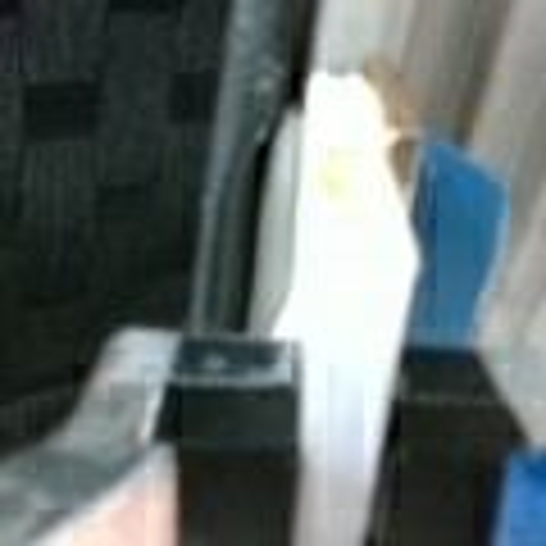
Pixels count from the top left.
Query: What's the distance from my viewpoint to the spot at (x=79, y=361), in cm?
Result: About 45 cm
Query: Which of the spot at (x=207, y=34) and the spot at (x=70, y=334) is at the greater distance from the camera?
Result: The spot at (x=70, y=334)
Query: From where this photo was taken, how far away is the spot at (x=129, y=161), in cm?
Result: About 37 cm
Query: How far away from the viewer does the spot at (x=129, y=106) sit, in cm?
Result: About 35 cm
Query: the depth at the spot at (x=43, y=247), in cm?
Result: About 37 cm
